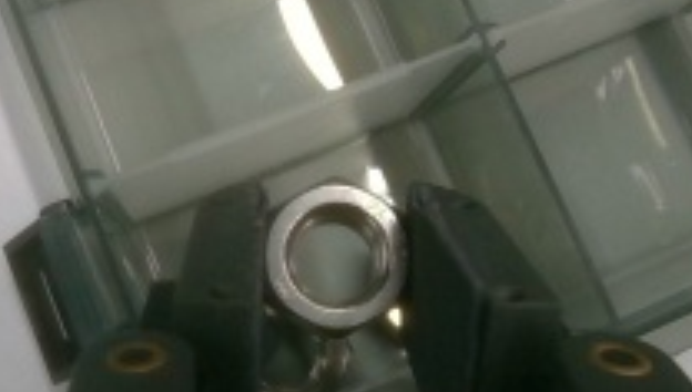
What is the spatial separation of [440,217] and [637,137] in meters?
0.09

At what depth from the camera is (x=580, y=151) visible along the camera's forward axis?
15.6 cm

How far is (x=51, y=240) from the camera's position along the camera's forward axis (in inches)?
4.30

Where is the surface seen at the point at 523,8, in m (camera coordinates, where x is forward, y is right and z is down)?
(0.159, 0.037, -0.040)

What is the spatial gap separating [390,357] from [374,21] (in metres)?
0.07

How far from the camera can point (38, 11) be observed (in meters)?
0.13

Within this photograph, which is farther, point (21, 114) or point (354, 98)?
point (21, 114)

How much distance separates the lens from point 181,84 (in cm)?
14.3

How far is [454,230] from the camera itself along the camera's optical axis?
0.273 ft

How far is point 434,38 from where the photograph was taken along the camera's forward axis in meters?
0.13

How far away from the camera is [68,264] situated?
0.11 meters

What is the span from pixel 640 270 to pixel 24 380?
0.12 metres

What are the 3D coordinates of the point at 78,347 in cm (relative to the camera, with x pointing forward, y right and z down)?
(11.8, -4.5, 2.5)

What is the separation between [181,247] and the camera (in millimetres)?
135

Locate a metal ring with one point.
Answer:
[334,254]

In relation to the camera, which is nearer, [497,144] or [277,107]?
[497,144]

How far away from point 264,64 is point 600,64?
2.81 inches

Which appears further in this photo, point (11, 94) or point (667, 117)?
point (667, 117)
